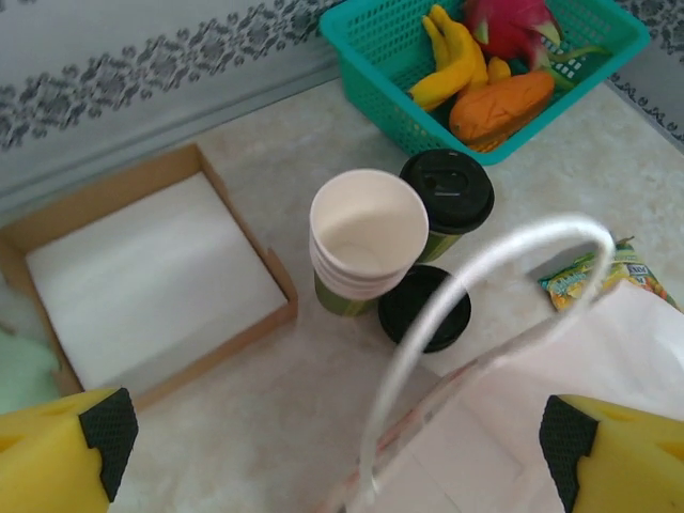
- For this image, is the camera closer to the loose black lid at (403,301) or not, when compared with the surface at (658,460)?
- No.
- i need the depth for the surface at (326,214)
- 345 mm.
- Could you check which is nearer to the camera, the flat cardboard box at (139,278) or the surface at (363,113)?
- The flat cardboard box at (139,278).
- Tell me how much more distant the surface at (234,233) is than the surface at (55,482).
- 387 mm.
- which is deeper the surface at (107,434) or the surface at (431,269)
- The surface at (431,269).
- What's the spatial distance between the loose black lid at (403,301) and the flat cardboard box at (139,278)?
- 269 mm.
